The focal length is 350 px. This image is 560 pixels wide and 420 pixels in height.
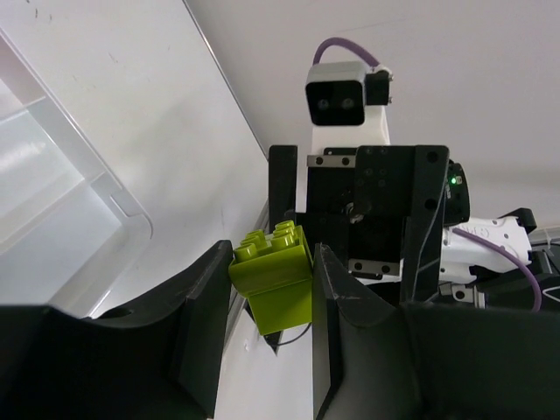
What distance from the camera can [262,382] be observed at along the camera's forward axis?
544 mm

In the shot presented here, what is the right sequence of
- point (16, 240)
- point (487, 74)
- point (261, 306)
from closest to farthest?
point (261, 306) < point (16, 240) < point (487, 74)

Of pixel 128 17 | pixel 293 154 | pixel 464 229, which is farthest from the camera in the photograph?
pixel 128 17

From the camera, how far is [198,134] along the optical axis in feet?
1.779

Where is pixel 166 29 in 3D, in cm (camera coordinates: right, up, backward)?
(-17.6, 28.5, -52.8)

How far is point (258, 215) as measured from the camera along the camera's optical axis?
657 mm

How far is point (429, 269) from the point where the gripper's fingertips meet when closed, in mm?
128

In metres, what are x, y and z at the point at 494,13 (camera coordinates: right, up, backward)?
(0.340, 0.317, -0.539)

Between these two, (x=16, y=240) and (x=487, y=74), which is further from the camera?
(x=487, y=74)

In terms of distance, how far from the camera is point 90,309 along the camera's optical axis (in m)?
0.328

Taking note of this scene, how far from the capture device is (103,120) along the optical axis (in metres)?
0.389

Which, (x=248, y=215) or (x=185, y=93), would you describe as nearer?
(x=185, y=93)

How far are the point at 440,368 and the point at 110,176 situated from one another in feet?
1.185

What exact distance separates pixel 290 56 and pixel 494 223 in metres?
0.462

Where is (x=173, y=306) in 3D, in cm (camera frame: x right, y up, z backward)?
(-2.5, -2.2, -8.0)

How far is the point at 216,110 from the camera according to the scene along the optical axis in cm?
60.6

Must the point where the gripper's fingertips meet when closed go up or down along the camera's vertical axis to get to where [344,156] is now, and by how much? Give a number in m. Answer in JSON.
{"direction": "up", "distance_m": 0.059}

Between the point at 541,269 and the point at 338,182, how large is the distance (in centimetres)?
35.0

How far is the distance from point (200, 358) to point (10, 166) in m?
0.298

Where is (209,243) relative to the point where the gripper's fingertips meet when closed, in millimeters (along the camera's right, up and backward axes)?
(-99, -29, -362)

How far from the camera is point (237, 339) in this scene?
0.509 m

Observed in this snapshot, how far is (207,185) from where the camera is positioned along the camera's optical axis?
53.7cm

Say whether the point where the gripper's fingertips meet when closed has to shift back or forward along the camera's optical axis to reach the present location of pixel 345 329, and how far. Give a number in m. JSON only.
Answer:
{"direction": "back", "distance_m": 0.093}

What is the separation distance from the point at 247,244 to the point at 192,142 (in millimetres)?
419

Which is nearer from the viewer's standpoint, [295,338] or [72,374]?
[72,374]

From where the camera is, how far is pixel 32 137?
31.2 centimetres

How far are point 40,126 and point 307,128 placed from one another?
51.7 cm
